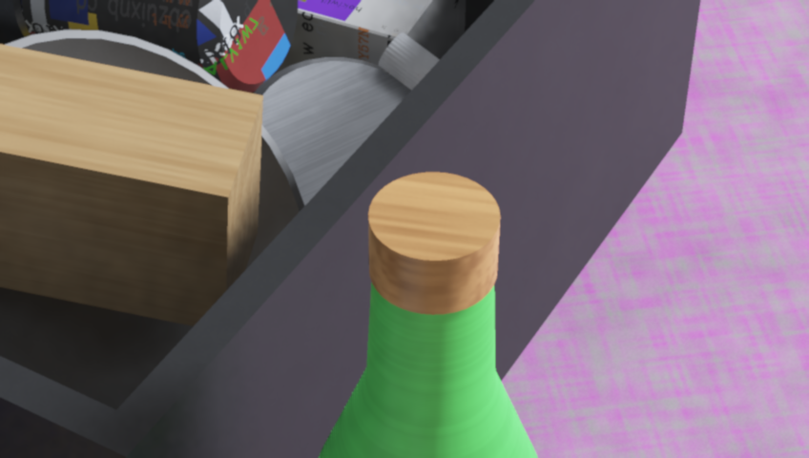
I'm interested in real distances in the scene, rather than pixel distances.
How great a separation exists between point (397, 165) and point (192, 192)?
0.062m

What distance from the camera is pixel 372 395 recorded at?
17.76 inches

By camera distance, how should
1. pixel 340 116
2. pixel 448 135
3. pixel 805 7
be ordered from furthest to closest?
pixel 805 7
pixel 340 116
pixel 448 135

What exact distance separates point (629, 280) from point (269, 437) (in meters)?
0.258

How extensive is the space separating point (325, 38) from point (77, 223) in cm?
20.2

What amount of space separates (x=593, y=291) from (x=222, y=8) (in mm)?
189

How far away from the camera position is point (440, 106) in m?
0.547

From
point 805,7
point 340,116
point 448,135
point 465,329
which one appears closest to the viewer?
point 465,329

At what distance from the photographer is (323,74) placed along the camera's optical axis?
706 mm

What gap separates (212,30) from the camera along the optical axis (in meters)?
0.666

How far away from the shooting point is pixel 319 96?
0.701m

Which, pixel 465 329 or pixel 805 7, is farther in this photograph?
pixel 805 7

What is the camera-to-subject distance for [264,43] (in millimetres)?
694

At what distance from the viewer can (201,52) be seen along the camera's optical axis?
0.669 m

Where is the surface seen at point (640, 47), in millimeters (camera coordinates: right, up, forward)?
(90, 69, 706)

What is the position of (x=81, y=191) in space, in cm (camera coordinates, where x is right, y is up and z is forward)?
(-9.7, 1.1, 55.4)

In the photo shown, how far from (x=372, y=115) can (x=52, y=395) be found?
0.267 meters

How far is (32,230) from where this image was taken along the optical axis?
572 millimetres

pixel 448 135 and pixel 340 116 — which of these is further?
pixel 340 116

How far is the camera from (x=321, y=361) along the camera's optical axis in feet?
1.751

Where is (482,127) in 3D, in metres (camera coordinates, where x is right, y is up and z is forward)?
(0.025, 0.032, 0.584)

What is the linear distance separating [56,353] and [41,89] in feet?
0.320

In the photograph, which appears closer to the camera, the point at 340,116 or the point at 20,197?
the point at 20,197
